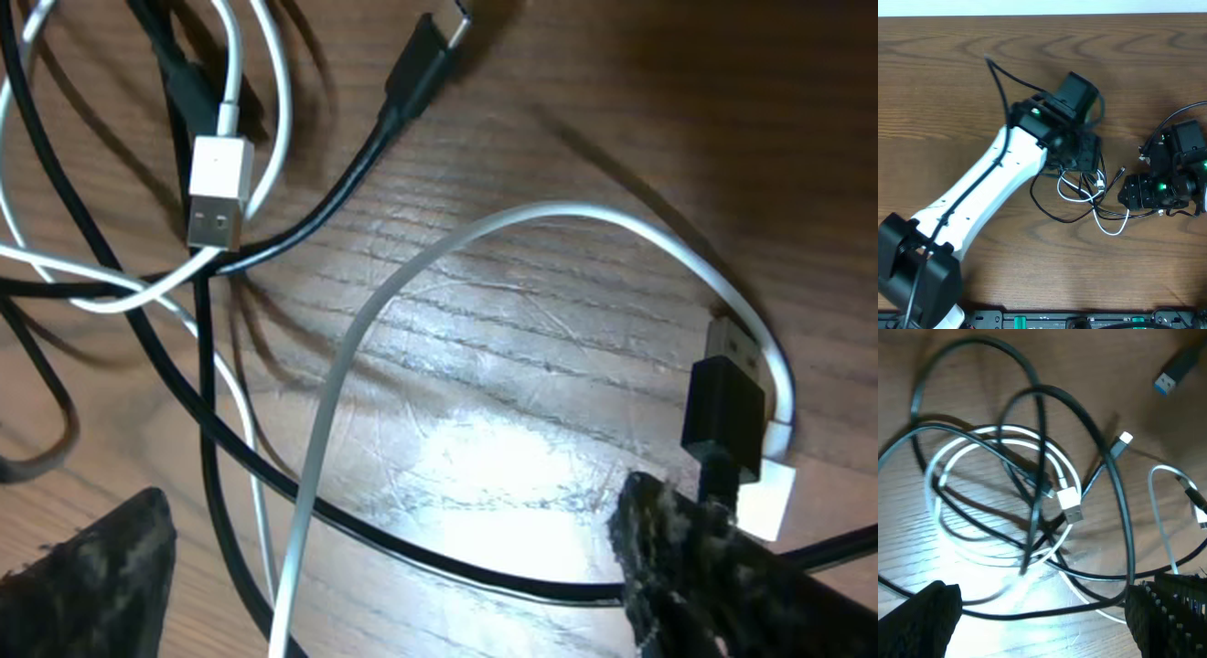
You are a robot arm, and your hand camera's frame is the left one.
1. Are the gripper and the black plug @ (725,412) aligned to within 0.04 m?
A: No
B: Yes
A
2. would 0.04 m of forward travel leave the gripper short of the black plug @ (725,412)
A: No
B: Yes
A
